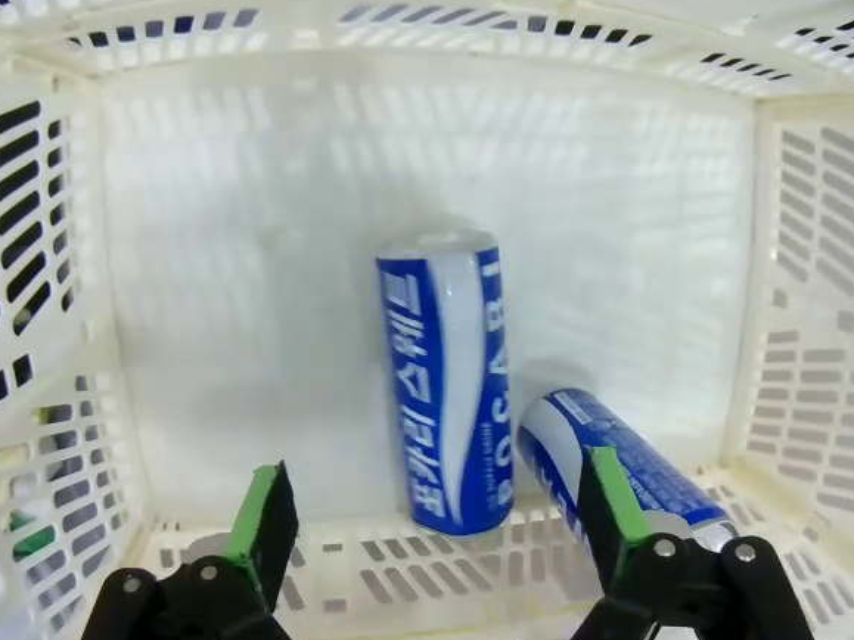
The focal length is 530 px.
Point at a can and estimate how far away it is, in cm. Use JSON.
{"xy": [441, 279], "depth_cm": 21.0}
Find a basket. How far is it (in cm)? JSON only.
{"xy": [179, 151], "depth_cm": 22.0}
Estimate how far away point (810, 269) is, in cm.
22.9
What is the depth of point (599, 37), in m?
0.181
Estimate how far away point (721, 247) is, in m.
0.267
